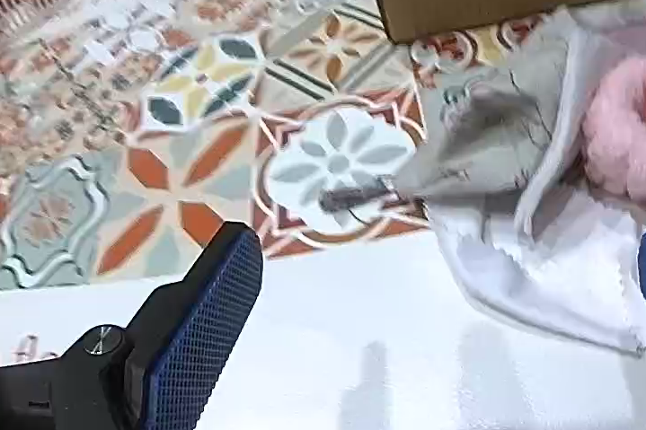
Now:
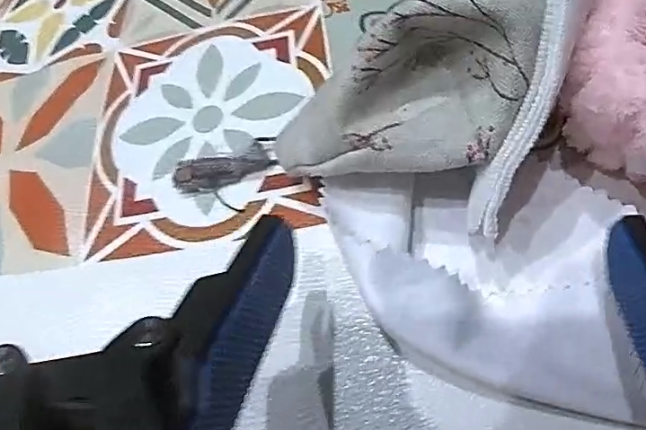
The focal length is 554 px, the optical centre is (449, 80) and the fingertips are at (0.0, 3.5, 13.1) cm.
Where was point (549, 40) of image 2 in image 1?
[563, 112]
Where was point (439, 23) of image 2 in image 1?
[497, 101]
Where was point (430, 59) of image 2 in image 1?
[493, 122]
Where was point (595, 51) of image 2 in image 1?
[598, 116]
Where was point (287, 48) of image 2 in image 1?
[392, 115]
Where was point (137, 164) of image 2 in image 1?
[287, 195]
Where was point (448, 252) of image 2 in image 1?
[506, 244]
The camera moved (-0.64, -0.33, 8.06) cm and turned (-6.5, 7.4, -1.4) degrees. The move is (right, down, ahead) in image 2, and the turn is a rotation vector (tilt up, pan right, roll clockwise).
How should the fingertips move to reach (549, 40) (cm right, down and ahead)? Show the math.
Match in image 1: (563, 112)
Lens distortion: small
With the camera's turn undone = (563, 112) rotated by (6.5, -7.4, 1.4) degrees = (490, 51)
Parallax in x = 490 − 549 = -59 px
Pixels from centre = 490 − 449 = 41 px
Depth = (focal length × move right − pixels from centre × move ahead) / parallax = (554 × (-0.64) − 41 × 8.06) / (-59) = (-354.56 − 330.46) / (-59) = -685.02 / (-59) = 11.6 cm
Right of the camera = (x − centre x) × depth / focal length = (549 − 449) × 11.6 / 554 = 2.1 cm
Down from the camera = (y − centre y) × depth / focal length = (40 − 80) × 11.6 / 554 = -0.8 cm
From the fingertips = (right, down, depth) − fingertips = (2.1, -0.8, 11.6) − (0.0, 3.5, 13.1) = (2.1, -4.3, -1.5) cm
Between the fingers? no
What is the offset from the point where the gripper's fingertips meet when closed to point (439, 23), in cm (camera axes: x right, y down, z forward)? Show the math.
Match in image 1: (497, 101)
Lens distortion: too large to triangulate
Depth ≈ 11.8 cm
Right of the camera = (x − centre x) × depth / focal length = (439 − 449) × 11.8 / 554 = -0.2 cm
Down from the camera = (y − centre y) × depth / focal length = (23 − 80) × 11.8 / 554 = -1.2 cm
From the fingertips = (right, down, depth) − fingertips = (-0.2, -1.2, 11.8) − (0.0, 3.5, 13.1) = (-0.2, -4.7, -1.3) cm
Between the fingers? no
